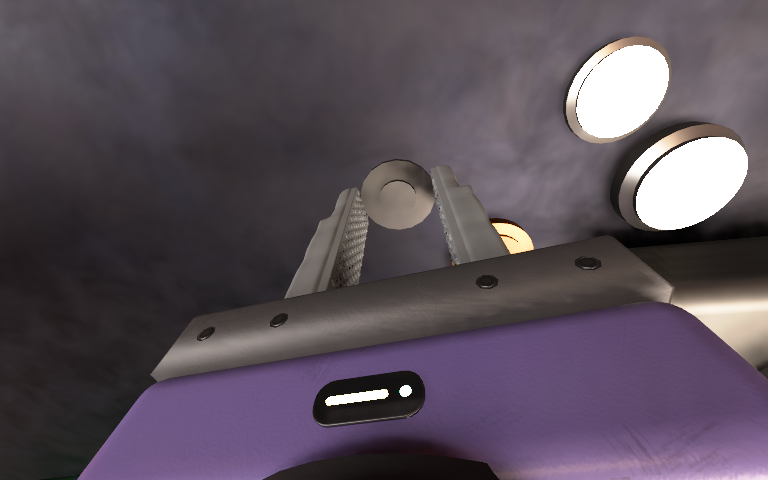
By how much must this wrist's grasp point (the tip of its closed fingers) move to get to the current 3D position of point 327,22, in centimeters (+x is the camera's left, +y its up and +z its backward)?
(4.7, 12.2, -2.5)

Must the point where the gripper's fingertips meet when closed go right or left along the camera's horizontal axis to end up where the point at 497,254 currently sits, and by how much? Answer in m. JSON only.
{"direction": "right", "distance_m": 0.025}

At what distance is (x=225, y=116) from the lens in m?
0.242

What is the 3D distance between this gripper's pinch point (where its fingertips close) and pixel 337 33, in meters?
0.127

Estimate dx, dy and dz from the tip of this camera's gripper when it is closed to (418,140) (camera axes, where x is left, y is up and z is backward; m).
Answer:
(-0.020, 0.054, -0.064)

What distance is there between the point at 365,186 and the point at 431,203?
4.0cm

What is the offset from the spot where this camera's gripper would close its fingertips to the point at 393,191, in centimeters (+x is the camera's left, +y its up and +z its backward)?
(0.3, 0.2, 0.8)

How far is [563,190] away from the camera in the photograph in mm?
266

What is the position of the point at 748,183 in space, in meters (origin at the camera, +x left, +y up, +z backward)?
(-0.307, 0.048, -0.258)

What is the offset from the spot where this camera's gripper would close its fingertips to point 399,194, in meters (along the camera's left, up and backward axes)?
(-0.001, 0.000, 0.007)

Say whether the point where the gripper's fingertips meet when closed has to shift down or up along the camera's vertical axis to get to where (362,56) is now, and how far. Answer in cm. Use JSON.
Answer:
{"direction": "up", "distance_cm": 10.5}

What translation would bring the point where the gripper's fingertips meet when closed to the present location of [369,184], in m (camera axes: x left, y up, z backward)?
(0.017, 0.006, 0.006)

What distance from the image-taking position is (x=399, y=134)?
0.246m

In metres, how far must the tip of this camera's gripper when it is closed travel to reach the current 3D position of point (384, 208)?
0.011

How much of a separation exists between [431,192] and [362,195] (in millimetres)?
41

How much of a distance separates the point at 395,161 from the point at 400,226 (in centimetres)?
4.1

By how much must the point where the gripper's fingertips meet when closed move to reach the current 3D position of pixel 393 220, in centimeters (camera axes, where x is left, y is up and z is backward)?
(0.3, -1.4, -0.5)

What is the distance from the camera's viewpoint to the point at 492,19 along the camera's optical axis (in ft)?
0.674

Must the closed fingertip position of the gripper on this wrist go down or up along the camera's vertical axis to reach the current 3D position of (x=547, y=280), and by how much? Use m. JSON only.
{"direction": "down", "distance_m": 0.035}

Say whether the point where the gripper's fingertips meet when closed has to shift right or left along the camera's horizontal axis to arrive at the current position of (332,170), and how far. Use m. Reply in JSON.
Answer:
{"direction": "left", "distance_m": 0.053}
